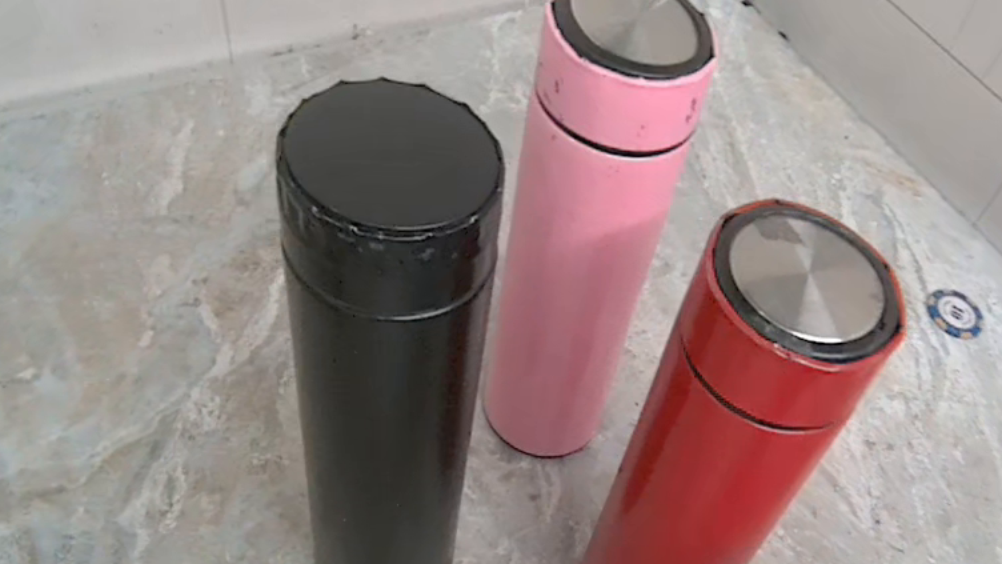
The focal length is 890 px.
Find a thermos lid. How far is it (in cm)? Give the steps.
Location: (391, 162)
Edges: (389, 80), (389, 318)
Size in the image = 318 − 80 = 238 px
Actual size ≈ 6.6 cm
Depth = focal length × actual size / size in the image = 890 × 6.6 / 238 = 24.7 cm
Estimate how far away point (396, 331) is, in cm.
26.0
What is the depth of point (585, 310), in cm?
38.9
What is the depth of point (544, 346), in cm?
40.9
